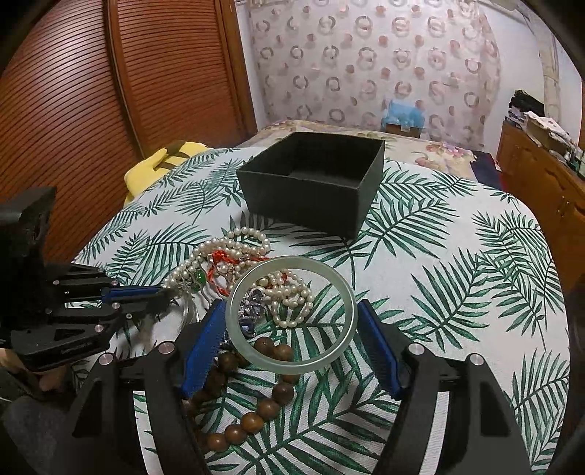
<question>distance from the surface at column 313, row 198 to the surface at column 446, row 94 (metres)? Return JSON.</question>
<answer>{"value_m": 2.05}</answer>
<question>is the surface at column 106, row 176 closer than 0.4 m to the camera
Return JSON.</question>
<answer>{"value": false}</answer>
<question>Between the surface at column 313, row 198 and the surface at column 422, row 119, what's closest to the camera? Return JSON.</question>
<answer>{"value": "surface at column 313, row 198"}</answer>
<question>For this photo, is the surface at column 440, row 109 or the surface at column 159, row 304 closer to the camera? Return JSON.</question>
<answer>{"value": "surface at column 159, row 304"}</answer>
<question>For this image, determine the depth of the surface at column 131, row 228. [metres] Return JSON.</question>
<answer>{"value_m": 0.29}</answer>
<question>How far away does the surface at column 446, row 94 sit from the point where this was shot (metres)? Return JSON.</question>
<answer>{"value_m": 1.22}</answer>
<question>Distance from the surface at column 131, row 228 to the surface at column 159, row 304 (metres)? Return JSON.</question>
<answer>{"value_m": 0.20}</answer>
